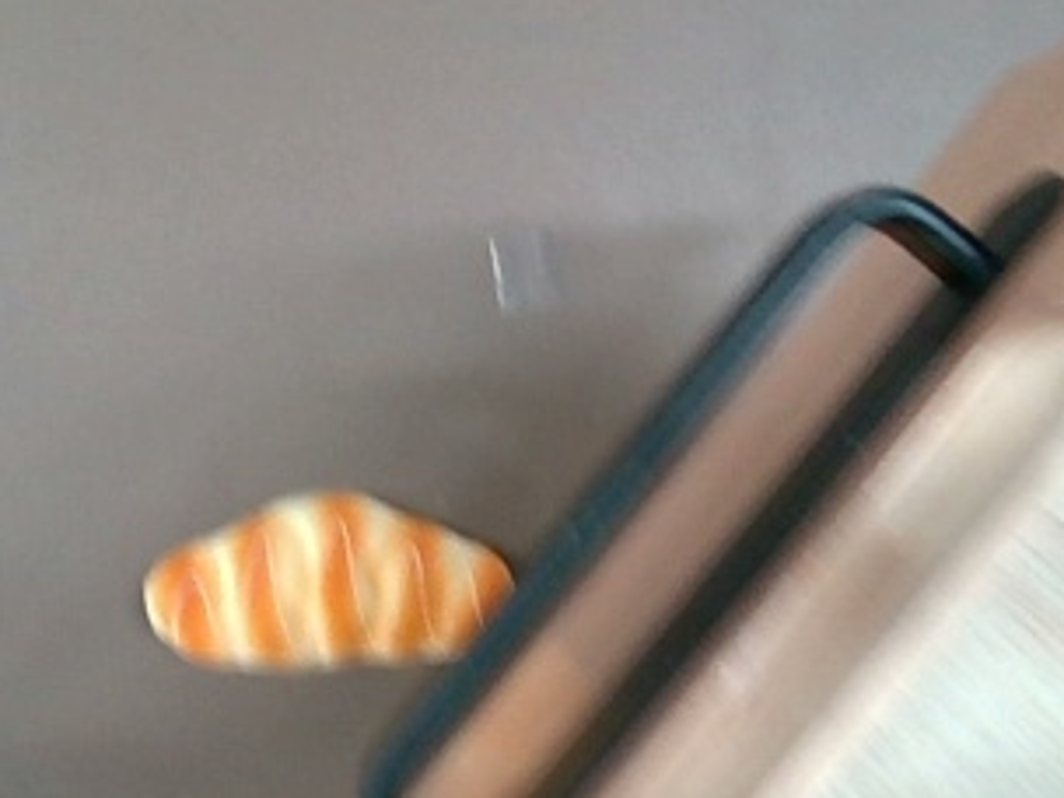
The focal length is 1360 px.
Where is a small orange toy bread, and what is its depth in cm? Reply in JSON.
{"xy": [313, 582], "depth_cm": 50.1}
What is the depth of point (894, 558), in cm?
22.9
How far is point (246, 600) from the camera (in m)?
0.500
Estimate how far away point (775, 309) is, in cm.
25.5
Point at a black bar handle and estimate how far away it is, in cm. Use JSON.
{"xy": [967, 260], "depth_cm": 25.3}
